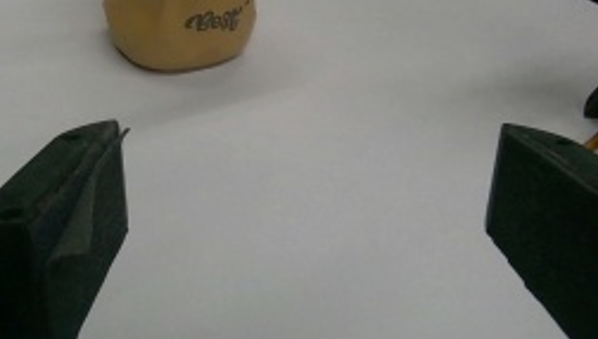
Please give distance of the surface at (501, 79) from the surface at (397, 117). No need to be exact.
11 centimeters
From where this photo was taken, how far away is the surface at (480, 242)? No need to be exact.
24 centimeters
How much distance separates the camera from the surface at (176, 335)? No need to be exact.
17 centimeters
